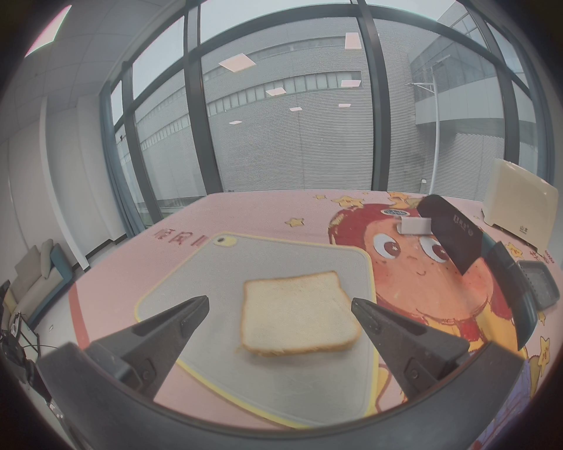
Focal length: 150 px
* **the spot at (256,158) camera distance:** 50.0 inches
* **farther from lens, the spot at (331,241) or the spot at (385,142):** the spot at (385,142)
* **sensor-to-spot at (200,112) distance:** 43.2 inches
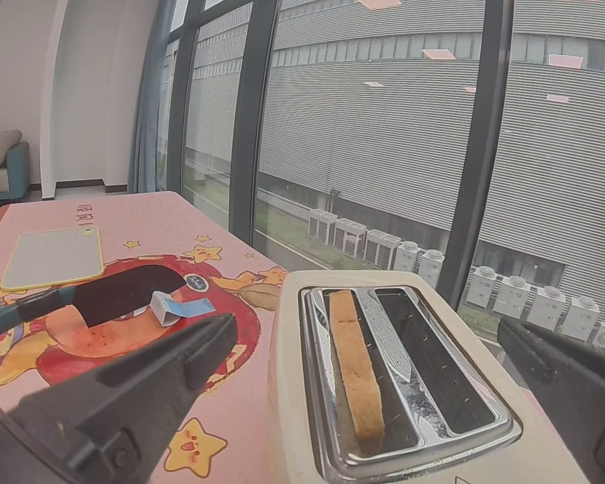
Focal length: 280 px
* **the cream toaster at (413,416) camera distance:** 4.7 inches
* **farther from lens, the spot at (406,215) or the spot at (471,350):** the spot at (406,215)
* **sensor-to-spot at (482,44) distance:** 24.9 inches
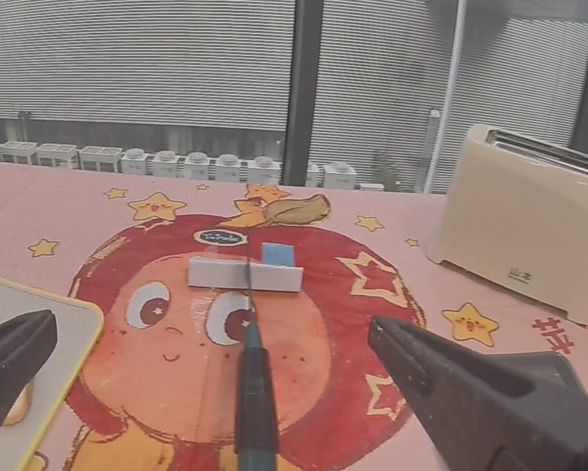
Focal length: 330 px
* **the spot at (261,249) camera distance:** 16.4 inches
* **farther from lens, the spot at (102,237) or the spot at (385,329):** the spot at (102,237)
* **sensor-to-spot at (473,47) distance:** 45.2 inches
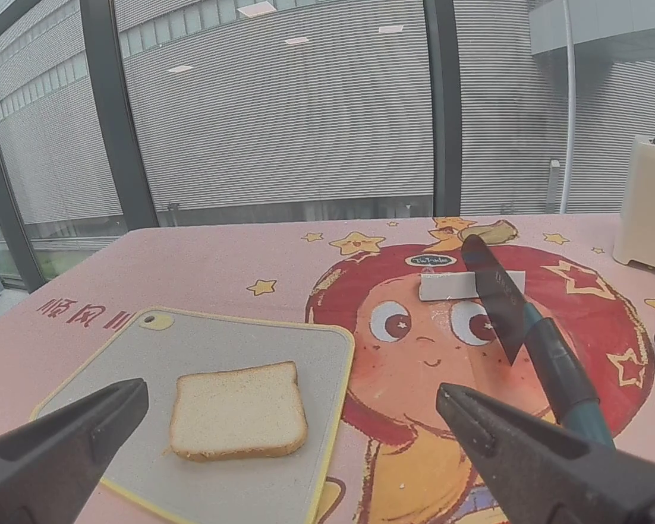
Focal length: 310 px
* **the spot at (561,108) camera distance:** 39.2 inches
* **farther from lens, the knife at (534,327) or the spot at (148,207):** the spot at (148,207)
* **sensor-to-spot at (9,237) distance:** 64.7 inches
